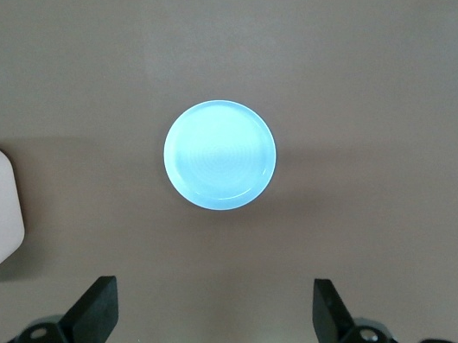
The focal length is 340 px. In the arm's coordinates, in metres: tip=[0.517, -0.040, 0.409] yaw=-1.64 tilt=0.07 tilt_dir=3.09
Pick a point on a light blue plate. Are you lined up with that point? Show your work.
Light blue plate: pixel (219, 154)
Where the gripper would land: (231, 155)
Offset right in the picture ≈ -0.019 m
Offset up in the picture ≈ 0.003 m
Picture right, in the arm's axes = (cos(yaw), sin(yaw)) = (cos(-1.64), sin(-1.64)) = (-0.069, -0.998)
Picture up, in the arm's axes = (-sin(yaw), cos(yaw)) = (0.998, -0.069)
Move = offset right × picture right + offset up × picture up = -0.019 × (-0.069, -0.998) + 0.003 × (0.998, -0.069) = (0.004, 0.019) m
Target = tip + move = (0.517, -0.040) + (0.004, 0.019) = (0.521, -0.021) m
Length of the move = √(0.004² + 0.019²) = 0.019 m
Lined up (within 0.02 m)? 0.019 < 0.02, so yes
